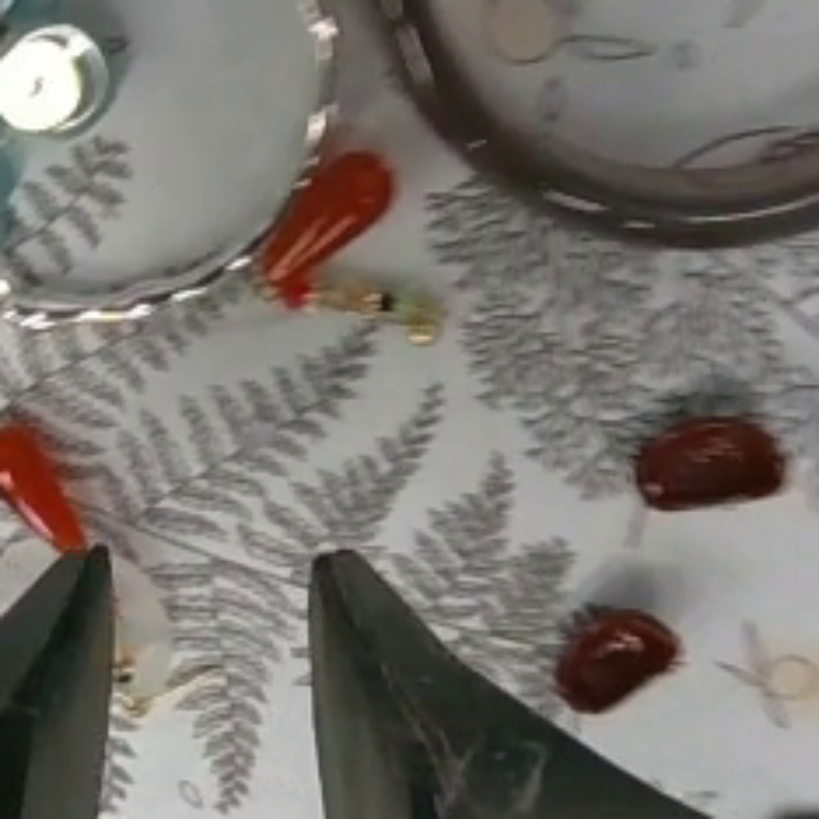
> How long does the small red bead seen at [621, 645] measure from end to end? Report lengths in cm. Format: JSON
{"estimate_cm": 1.7}
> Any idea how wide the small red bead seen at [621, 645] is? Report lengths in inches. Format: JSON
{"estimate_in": 0.5}
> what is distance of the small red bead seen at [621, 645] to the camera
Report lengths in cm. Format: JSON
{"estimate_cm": 18.2}
